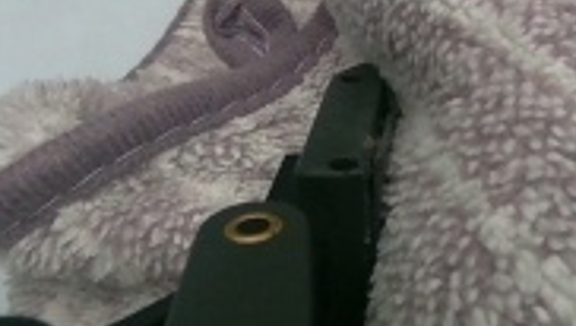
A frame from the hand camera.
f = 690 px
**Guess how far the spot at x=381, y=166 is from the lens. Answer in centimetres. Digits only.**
8.3

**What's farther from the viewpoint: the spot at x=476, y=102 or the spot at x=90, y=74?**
spot at x=90, y=74

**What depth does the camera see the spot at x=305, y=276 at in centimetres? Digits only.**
6.4

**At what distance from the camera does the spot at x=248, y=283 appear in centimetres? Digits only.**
6.4

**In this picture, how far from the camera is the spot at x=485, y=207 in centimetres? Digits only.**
7.1

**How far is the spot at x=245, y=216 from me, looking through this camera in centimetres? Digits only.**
7.4

